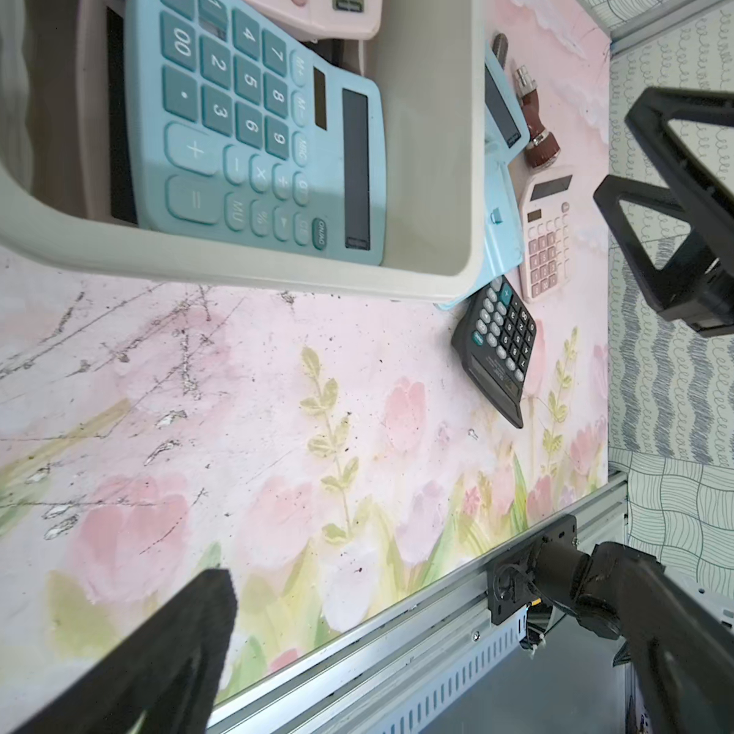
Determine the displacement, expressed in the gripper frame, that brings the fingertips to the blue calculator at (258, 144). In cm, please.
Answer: Left by 9.1 cm, then up by 8.4 cm, then forward by 18.3 cm.
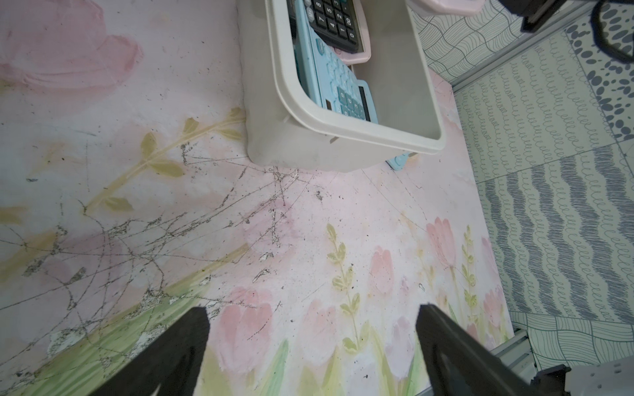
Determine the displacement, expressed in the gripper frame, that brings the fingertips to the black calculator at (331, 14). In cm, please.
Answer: Right by 2.4 cm, then up by 15.0 cm, then forward by 28.5 cm.
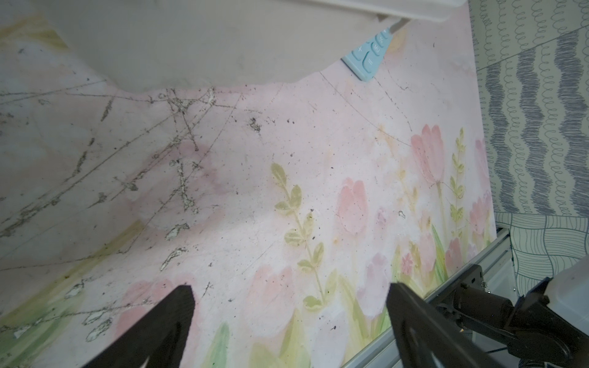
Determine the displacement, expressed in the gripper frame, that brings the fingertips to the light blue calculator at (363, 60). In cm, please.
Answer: Right by 9.5 cm, then up by 9.6 cm, then forward by 24.7 cm.
